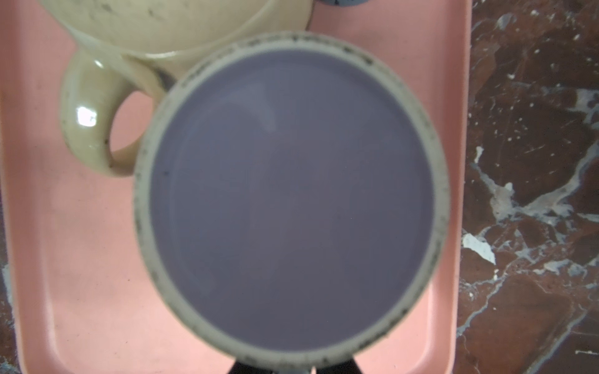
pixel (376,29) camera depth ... 12.9 centimetres
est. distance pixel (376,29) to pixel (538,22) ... 10.2 centimetres
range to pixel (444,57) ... 12.9 centimetres
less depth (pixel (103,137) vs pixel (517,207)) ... pixel (103,137)
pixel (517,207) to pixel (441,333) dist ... 9.2 centimetres
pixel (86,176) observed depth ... 13.5 centimetres
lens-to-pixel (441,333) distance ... 13.5 centimetres
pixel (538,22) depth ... 13.2 centimetres
